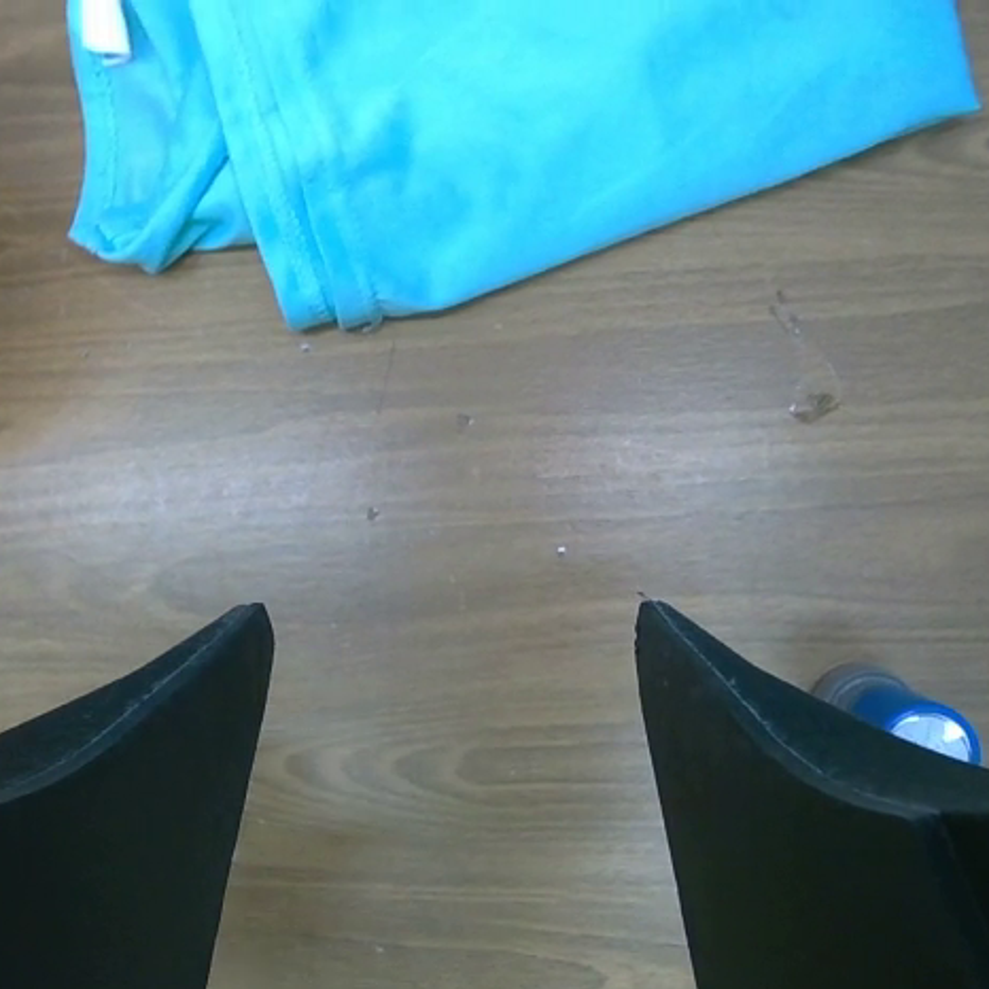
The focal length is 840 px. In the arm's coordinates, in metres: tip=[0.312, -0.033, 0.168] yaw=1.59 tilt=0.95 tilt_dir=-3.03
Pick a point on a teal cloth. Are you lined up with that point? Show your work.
Teal cloth: at (414, 158)
Going straight down, the gripper lands at: (523, 597)
Offset right in the image ≈ -0.034 m
Offset up in the image ≈ 0.158 m
Image right, in the arm's axes = (cos(yaw), sin(yaw)) = (cos(1.59), sin(1.59)) = (-0.019, 1.000)
Image up, in the arm's axes = (-sin(yaw), cos(yaw)) = (-1.000, -0.019)
Move = offset right × image right + offset up × image up = -0.034 × (-0.019, 1.000) + 0.158 × (-1.000, -0.019) = (-0.157, -0.037) m
New position = tip + move = (0.312, -0.033) + (-0.157, -0.037) = (0.155, -0.070) m
Length of the move = √((-0.157)² + (-0.037)²) = 0.161 m
Lined up (within 0.02 m)? 0.161 ≥ 0.02, so no
